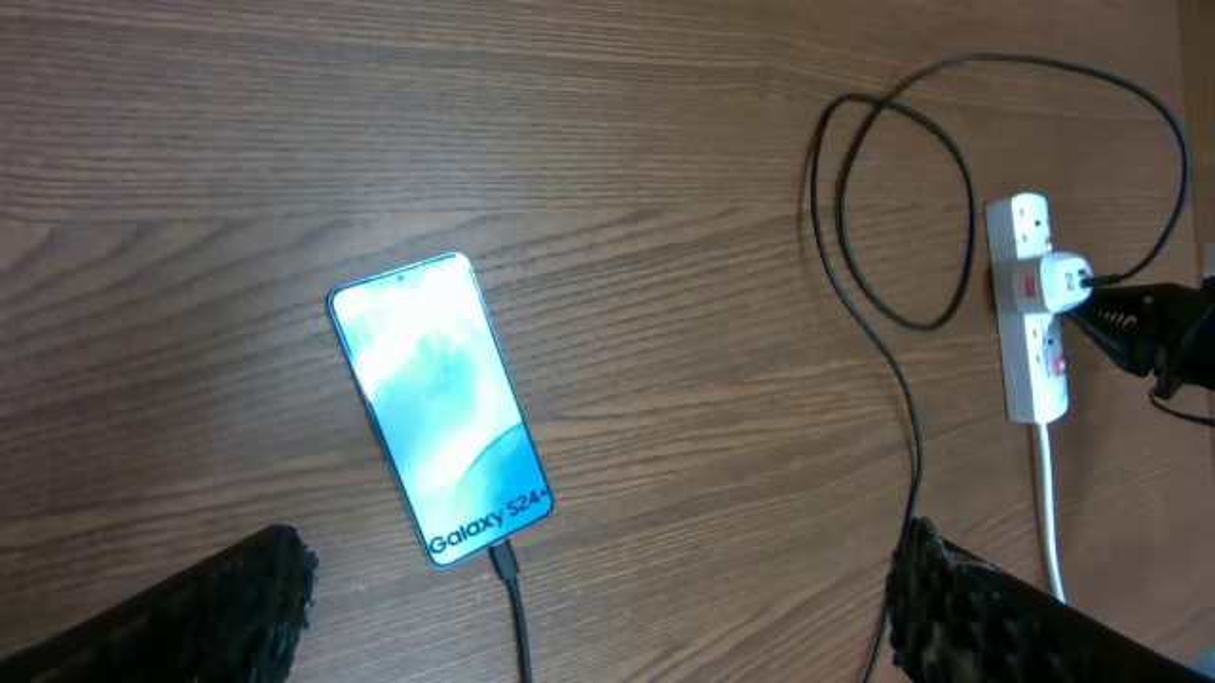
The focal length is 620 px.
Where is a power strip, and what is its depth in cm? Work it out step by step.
Location: (1039, 276)
Opposite edges: (1032, 194), (1057, 417)
Span in the image = sqrt((1057 - 1032)**2 + (417 - 194)**2) = 224 px
Physical span ~ 20.3 cm
Depth = focal length * physical span / span in the image = 620 * 20.3 / 224 = 56.2 cm
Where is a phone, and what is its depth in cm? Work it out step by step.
Location: (411, 313)
Opposite edges: (395, 273), (493, 542)
Span in the image = sqrt((493 - 395)**2 + (542 - 273)**2) = 286 px
Physical span ~ 15.5 cm
Depth = focal length * physical span / span in the image = 620 * 15.5 / 286 = 33.6 cm
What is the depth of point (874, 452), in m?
0.49
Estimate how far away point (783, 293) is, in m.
0.45
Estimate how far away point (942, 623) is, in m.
0.09
